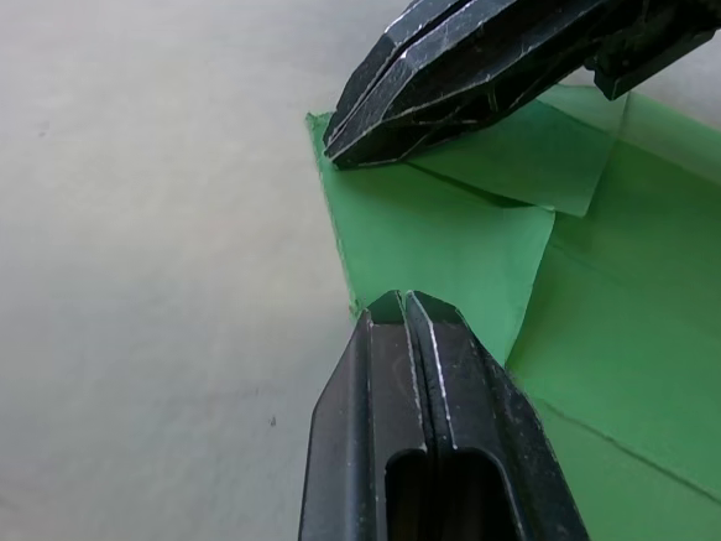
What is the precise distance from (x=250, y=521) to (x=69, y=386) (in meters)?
0.040

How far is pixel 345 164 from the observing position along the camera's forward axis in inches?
4.62

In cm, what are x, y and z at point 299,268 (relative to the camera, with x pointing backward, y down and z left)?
(-10.5, 0.0, 1.3)

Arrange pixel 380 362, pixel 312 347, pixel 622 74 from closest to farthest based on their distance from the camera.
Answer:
1. pixel 380 362
2. pixel 312 347
3. pixel 622 74

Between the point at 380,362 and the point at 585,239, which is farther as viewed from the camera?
the point at 585,239

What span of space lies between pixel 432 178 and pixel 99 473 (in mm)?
94

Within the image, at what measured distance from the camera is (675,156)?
0.137m

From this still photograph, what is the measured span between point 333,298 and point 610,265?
66 mm

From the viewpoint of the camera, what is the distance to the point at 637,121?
14.2cm

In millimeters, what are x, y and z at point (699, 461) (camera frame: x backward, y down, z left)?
(-90, 36, -65)

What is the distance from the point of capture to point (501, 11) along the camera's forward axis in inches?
3.58

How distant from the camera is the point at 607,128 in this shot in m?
0.140

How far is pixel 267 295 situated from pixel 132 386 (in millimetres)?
30

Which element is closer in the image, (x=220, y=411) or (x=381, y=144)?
(x=220, y=411)

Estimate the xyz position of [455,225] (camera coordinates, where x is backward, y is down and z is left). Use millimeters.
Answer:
(-117, -11, -23)

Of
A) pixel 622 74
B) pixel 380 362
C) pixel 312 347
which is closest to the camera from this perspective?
pixel 380 362

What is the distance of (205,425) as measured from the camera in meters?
0.085

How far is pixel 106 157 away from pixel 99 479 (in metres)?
0.072

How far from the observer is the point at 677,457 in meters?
0.090

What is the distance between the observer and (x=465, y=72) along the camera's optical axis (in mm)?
98

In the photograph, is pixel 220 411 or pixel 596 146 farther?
pixel 596 146

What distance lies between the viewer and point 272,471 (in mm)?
82

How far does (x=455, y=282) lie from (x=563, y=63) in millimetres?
52
